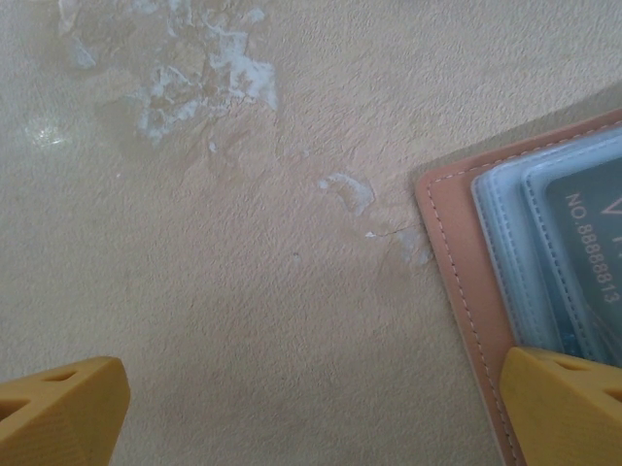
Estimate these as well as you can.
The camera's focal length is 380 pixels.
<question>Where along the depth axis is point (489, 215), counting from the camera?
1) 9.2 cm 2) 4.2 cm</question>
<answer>1</answer>
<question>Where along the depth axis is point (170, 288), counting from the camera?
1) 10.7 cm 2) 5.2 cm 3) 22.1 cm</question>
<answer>1</answer>
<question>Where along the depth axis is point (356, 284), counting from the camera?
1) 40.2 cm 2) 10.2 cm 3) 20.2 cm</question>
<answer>2</answer>
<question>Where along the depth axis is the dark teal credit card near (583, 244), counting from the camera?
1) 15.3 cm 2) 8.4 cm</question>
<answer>2</answer>
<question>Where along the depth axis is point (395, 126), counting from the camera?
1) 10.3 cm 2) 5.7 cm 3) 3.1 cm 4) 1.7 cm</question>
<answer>1</answer>
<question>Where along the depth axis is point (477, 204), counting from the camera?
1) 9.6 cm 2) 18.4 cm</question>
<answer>1</answer>
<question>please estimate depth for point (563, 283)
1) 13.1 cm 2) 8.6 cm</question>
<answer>2</answer>
